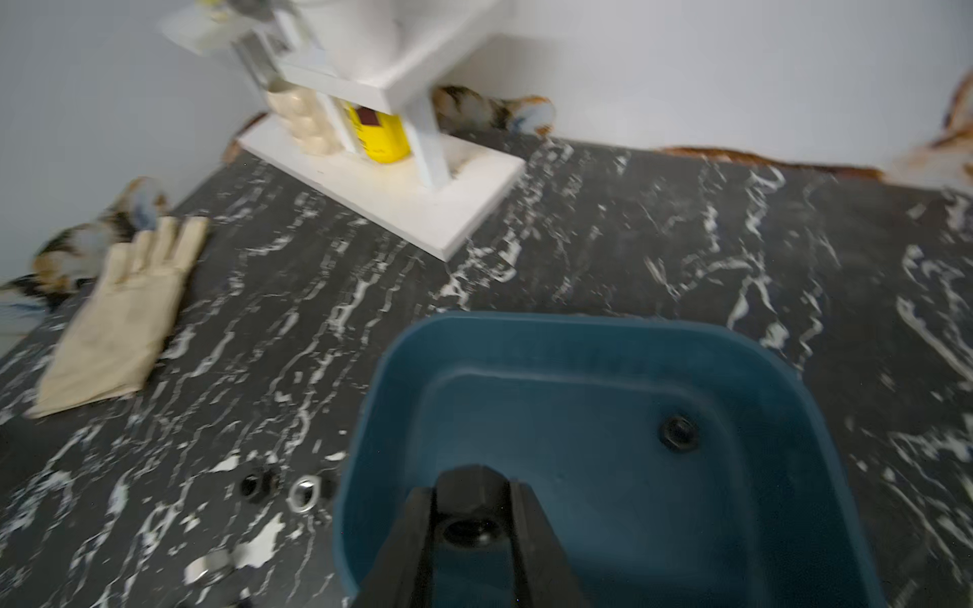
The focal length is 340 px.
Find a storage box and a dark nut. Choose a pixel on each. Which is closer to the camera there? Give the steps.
Storage box: at (579, 342), depth ≈ 23.4 cm
Dark nut: at (466, 531), depth ≈ 10.1 cm
Comparison: 10.1 < 23.4
Answer: dark nut
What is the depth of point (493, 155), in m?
0.413
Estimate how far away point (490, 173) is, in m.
0.396
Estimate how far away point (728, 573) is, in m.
0.191
